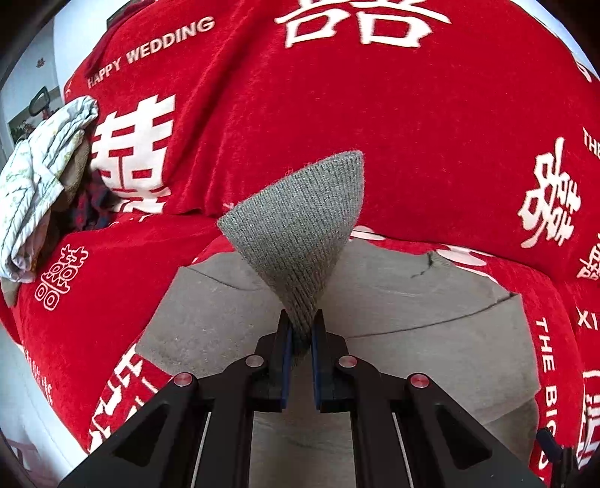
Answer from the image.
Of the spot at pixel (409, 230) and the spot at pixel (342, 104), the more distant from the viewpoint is the spot at pixel (409, 230).
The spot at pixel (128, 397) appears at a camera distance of 18 centimeters.
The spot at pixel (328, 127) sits 27 centimeters from the camera.
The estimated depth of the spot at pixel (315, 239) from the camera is 9 centimeters.
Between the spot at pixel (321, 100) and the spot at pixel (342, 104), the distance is 3 centimeters.
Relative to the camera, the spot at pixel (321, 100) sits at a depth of 25 centimeters.
